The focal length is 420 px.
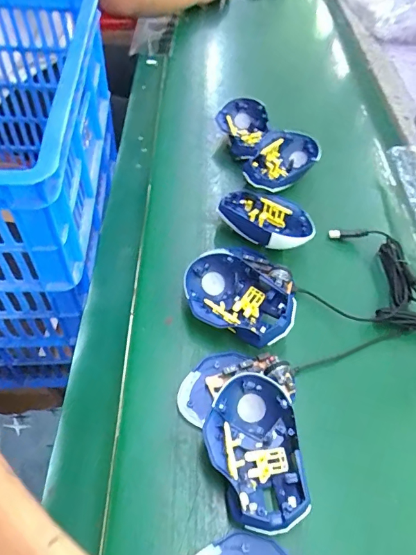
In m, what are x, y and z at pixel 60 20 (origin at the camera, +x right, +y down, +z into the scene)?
(-0.221, -0.381, 0.665)

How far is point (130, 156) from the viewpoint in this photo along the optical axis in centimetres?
61.6

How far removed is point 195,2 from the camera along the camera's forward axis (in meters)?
0.980

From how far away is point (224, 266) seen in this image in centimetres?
45.2

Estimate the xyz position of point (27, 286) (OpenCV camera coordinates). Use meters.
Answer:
(-0.205, 0.011, 0.482)

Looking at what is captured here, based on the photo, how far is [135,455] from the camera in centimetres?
35.6

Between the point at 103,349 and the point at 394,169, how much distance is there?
0.475 metres

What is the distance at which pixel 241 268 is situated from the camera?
0.445 metres

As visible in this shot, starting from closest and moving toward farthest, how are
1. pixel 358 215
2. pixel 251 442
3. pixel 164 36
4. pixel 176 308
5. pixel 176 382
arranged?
pixel 251 442 < pixel 176 382 < pixel 176 308 < pixel 358 215 < pixel 164 36

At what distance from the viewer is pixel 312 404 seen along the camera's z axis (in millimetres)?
452

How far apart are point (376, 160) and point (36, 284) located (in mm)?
496

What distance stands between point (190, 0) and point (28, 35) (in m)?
0.447

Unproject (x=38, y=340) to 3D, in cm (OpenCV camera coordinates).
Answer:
(-22.8, 8.5, 56.5)

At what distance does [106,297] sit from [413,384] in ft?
1.121

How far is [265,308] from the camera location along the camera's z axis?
433 mm

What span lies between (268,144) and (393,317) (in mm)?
295

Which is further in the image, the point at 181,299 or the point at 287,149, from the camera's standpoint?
the point at 287,149

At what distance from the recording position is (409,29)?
90.4 centimetres

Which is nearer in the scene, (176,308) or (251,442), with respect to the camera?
(251,442)

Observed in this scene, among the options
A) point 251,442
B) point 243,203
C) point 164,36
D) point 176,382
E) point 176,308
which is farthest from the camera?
point 164,36

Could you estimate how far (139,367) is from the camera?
415mm

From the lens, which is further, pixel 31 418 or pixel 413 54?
pixel 413 54

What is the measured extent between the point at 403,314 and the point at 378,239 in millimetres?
113
